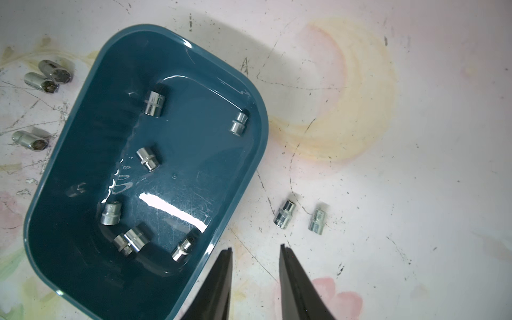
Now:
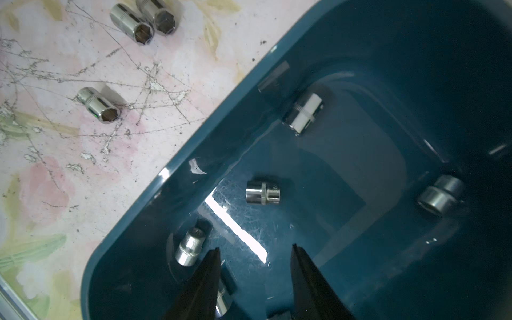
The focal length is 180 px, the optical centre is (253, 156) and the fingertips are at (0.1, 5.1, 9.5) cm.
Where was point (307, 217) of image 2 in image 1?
[181, 167]
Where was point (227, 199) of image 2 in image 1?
[130, 174]
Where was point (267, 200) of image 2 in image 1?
[147, 162]
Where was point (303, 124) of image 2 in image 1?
[153, 110]
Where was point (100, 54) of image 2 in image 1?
[26, 107]
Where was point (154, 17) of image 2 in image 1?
[51, 74]
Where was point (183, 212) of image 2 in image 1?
[102, 192]
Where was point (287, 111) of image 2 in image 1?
[144, 105]
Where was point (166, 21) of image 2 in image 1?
[64, 74]
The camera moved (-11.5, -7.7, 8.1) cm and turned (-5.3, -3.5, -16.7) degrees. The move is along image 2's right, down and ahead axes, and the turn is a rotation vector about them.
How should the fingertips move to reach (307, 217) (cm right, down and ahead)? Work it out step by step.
In image 1: (181, 167)
Lens distortion: small
With the camera's turn undone = (181, 167) rotated by (5.3, 3.5, 16.7) degrees = (195, 131)
Disparity in x = 195 - 307 = -112 px
Pixels from centre = 195 - 253 = -58 px
Depth = (focal length × move right - pixels from centre × move ahead) / disparity = (180 × (-11.5) - (-58) × 8.1) / (-112) = (-2070 - (-469.8)) / (-112) = -1600.2 / (-112) = 14.3 cm
Right of the camera ≈ 4.3 cm
Down from the camera ≈ 4.5 cm
Offset = (right, down, depth) - fingertips = (4.3, 4.5, 14.3) - (0.1, 5.1, 9.5) = (4.2, -0.6, 4.8) cm
Between the fingers? no
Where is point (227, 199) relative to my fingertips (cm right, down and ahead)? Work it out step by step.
In image 1: (130, 174)
Lens distortion: small
With the camera's turn undone = (130, 174) rotated by (5.3, 3.5, 16.7) degrees = (147, 124)
Disparity in x = 147 - 227 = -80 px
Pixels from centre = 147 - 253 = -106 px
Depth = (focal length × move right - pixels from centre × move ahead) / disparity = (180 × (-11.5) - (-106) × 8.1) / (-80) = (-2070 - (-858.6)) / (-80) = -1211.4 / (-80) = 15.1 cm
Right of the camera ≈ -2.2 cm
Down from the camera ≈ 3.4 cm
Offset = (right, down, depth) - fingertips = (-2.2, 3.4, 15.1) - (0.1, 5.1, 9.5) = (-2.3, -1.7, 5.6) cm
Between the fingers? no
